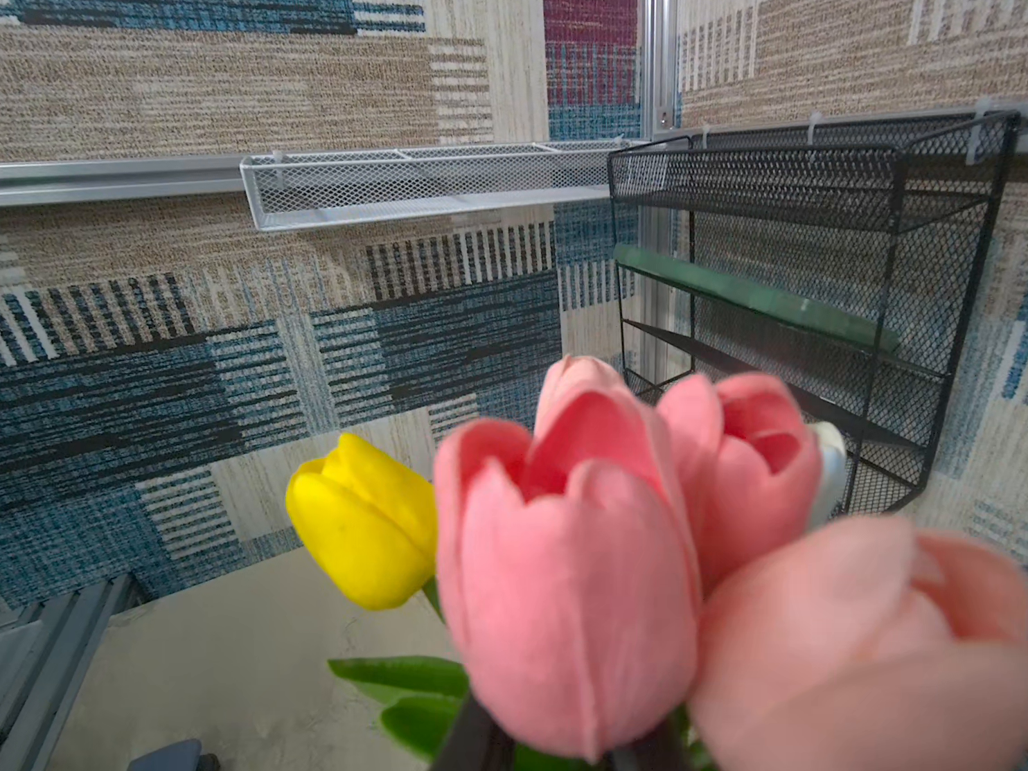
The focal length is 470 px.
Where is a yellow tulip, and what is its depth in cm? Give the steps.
Pixel: (362, 510)
Edge pixels: (316, 460), (425, 582)
Size in pixels = √((425 - 316)² + (582 - 460)²) = 164 px
Actual size ≈ 4.2 cm
Depth = focal length · actual size / size in pixels = 470 · 4.2 / 164 = 12.0 cm
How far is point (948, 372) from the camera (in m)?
0.395
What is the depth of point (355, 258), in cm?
54.6
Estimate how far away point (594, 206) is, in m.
0.664
